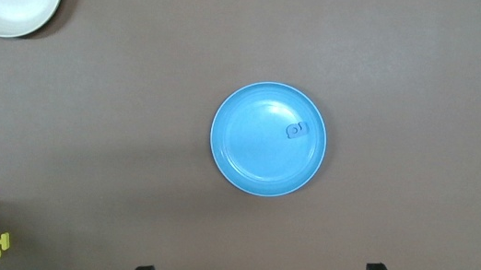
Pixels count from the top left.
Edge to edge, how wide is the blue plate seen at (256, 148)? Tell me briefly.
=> The blue plate seen at (256, 148) has a width of 199 mm.
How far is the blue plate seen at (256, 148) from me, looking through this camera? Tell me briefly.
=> The z-distance from the camera to the blue plate seen at (256, 148) is 628 mm.
